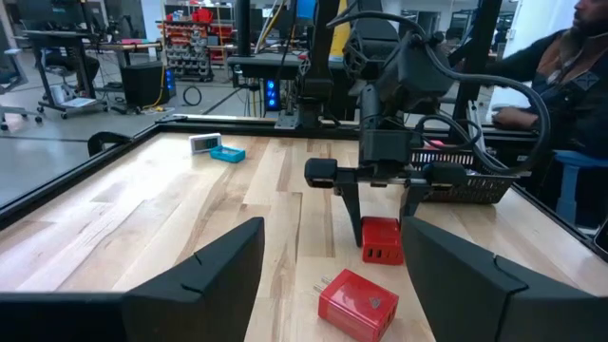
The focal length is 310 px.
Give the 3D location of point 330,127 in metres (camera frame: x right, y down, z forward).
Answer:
(0.057, -0.112, 0.747)

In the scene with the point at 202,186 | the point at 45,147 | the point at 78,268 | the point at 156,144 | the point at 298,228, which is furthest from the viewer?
the point at 45,147

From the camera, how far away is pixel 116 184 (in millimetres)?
472

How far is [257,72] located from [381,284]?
94.4cm

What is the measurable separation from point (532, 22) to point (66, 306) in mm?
2913

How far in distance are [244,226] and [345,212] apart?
34.4cm

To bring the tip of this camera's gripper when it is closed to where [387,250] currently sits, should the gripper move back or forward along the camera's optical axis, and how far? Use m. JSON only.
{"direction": "forward", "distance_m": 0.218}

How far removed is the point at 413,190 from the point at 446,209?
14.2 cm

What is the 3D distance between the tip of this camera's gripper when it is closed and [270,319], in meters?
0.18

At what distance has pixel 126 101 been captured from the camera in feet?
11.19

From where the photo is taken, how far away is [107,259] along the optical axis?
1.029 feet

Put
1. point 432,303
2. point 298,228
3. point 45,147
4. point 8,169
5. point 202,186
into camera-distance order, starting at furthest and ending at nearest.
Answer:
point 45,147 → point 8,169 → point 202,186 → point 298,228 → point 432,303

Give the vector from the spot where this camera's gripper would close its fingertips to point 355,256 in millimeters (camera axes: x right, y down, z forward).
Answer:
(45, 72, 233)

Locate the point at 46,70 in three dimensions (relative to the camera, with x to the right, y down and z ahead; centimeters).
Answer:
(-295.2, -117.1, 344.5)

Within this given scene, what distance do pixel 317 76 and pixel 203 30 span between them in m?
3.72

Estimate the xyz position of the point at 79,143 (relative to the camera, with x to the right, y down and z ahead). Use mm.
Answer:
(-1974, -262, 2643)

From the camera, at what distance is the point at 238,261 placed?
0.08 metres

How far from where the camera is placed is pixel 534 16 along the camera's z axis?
2.16 metres

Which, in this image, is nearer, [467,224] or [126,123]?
[467,224]

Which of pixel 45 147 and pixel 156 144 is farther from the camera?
pixel 45 147

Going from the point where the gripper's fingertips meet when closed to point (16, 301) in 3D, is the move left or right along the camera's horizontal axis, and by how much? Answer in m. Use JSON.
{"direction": "left", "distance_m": 0.043}

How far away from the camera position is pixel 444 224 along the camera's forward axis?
41.4 centimetres

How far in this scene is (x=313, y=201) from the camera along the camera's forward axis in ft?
1.48

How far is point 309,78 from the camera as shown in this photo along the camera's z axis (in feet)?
2.18

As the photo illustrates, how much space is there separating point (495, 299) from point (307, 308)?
0.762ft

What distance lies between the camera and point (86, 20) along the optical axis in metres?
3.22
